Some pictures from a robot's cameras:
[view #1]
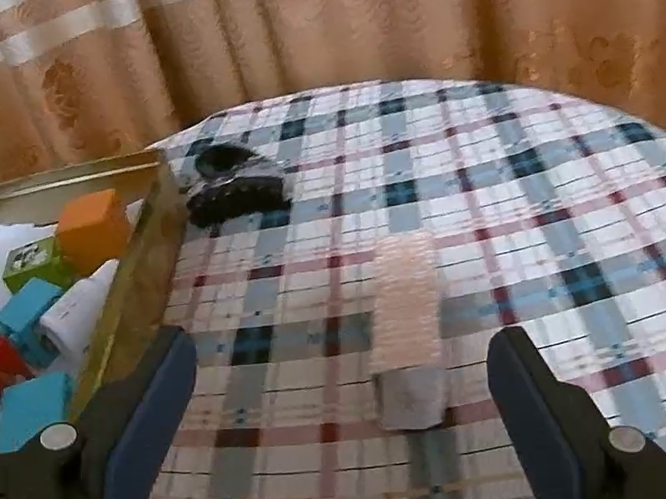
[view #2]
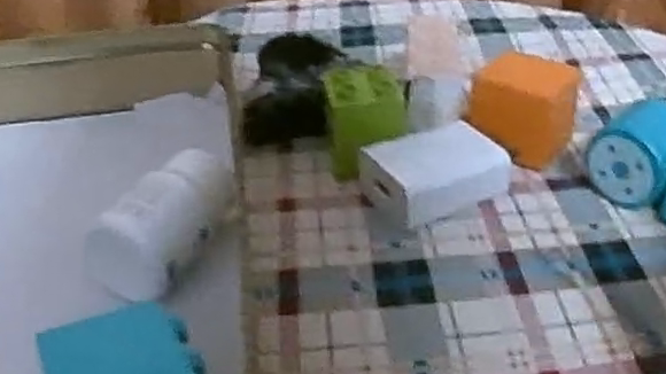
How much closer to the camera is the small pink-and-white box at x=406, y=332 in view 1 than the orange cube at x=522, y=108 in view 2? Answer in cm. 11.3 cm
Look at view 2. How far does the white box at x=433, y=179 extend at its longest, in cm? 6.0 cm
